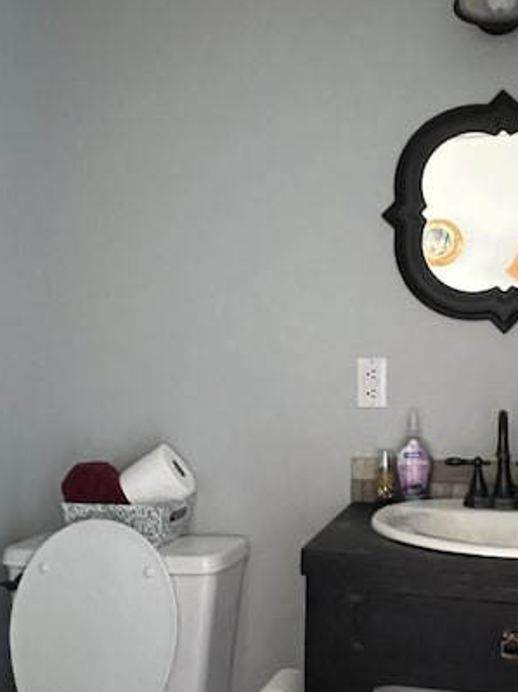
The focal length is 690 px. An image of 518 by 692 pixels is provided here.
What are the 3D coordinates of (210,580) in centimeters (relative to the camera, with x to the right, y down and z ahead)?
(-10, 51, 155)

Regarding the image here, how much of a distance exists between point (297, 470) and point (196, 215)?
0.70m

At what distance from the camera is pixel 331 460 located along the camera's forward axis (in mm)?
1664

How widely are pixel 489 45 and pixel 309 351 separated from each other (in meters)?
0.85

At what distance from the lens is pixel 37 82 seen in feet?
6.50

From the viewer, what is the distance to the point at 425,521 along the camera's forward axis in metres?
1.41

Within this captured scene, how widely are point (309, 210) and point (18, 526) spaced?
3.61 feet

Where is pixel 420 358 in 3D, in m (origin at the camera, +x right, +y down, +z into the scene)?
(0.39, 0.03, 1.61)

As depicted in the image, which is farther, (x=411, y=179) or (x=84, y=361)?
(x=84, y=361)

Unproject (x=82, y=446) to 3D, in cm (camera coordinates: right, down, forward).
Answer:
(-45, 27, 191)

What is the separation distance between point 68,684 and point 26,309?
3.04 ft

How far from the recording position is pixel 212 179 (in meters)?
1.82

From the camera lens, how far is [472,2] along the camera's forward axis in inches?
58.7

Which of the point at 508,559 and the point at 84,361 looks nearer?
the point at 508,559

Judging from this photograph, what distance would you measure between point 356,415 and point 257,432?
26 cm

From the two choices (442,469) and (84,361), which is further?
(84,361)

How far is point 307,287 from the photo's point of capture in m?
1.71

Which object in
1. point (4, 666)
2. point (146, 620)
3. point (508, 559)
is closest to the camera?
point (508, 559)

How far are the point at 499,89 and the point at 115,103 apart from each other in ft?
3.34

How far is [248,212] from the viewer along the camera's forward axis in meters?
1.78

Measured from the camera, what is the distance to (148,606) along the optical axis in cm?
153

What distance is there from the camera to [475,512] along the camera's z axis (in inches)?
54.3

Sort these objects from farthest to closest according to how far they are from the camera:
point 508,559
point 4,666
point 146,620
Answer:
point 4,666 > point 146,620 > point 508,559
